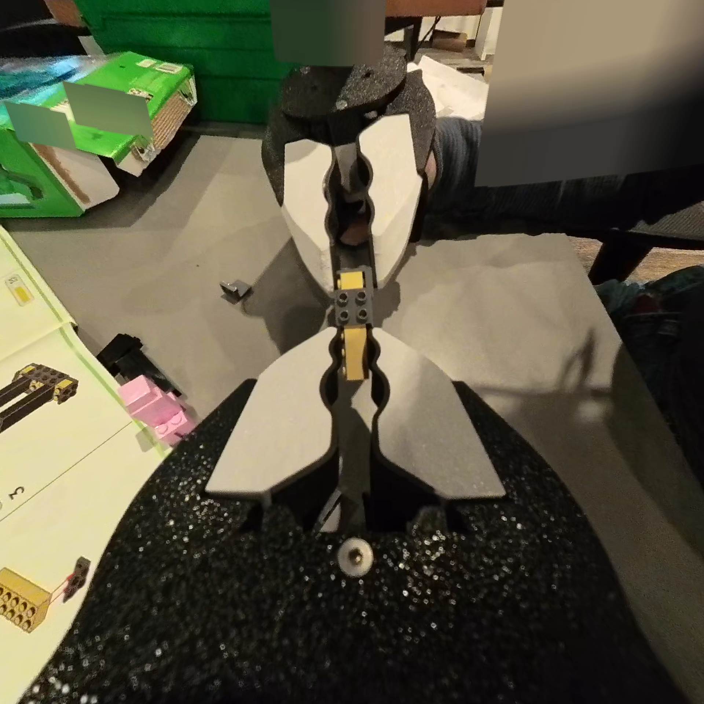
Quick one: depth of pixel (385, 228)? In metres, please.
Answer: approximately 0.132 metres
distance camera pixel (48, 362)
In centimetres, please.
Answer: approximately 18.3 centimetres
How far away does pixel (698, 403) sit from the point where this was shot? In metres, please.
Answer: approximately 0.182 metres
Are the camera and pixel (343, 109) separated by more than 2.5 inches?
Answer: yep
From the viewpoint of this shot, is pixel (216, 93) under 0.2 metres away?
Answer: nope
